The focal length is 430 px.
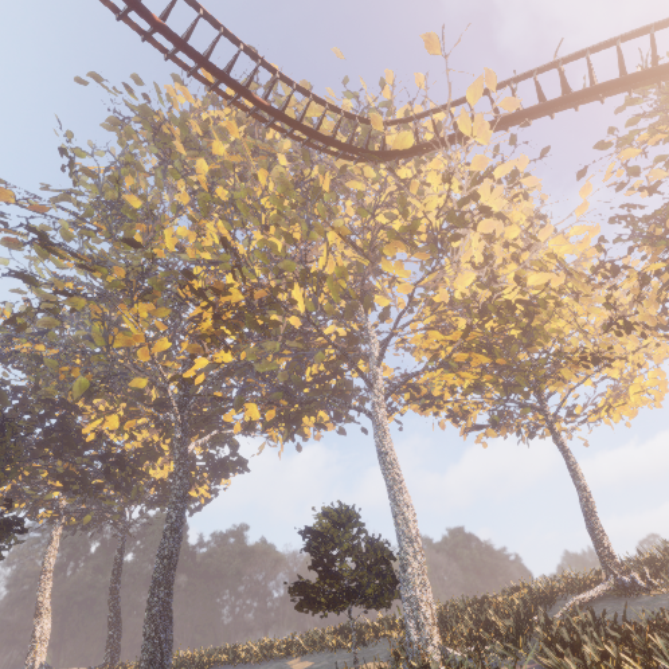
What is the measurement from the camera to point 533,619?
1955cm

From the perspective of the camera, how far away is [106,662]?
32152mm

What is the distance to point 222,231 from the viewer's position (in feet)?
82.6

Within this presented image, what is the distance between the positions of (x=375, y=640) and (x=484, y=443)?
1289cm

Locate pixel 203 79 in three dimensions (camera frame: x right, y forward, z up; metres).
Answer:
(-5.28, 16.62, 10.28)

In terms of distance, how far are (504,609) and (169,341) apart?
21912 millimetres

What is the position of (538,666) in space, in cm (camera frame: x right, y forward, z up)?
(645, 1448, -1053)

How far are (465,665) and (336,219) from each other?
2272cm

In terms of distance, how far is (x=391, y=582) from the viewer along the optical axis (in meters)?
18.6

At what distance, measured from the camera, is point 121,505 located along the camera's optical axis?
3839cm

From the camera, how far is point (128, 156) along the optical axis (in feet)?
101

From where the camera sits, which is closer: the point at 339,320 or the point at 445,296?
the point at 445,296

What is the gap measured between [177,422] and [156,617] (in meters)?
9.91

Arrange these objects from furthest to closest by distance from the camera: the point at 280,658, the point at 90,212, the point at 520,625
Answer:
the point at 280,658, the point at 90,212, the point at 520,625

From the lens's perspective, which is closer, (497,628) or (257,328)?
(497,628)

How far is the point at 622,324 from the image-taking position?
22.0 metres

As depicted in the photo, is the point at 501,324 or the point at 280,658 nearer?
the point at 501,324

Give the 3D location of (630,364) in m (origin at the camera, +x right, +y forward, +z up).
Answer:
(18.05, 27.12, -1.73)

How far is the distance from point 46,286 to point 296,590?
20.5 meters

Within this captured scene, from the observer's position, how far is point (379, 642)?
23.4 meters

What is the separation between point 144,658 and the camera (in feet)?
68.1

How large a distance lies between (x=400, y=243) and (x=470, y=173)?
5.59 metres

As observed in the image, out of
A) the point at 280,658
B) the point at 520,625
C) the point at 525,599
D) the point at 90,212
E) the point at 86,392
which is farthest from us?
the point at 86,392
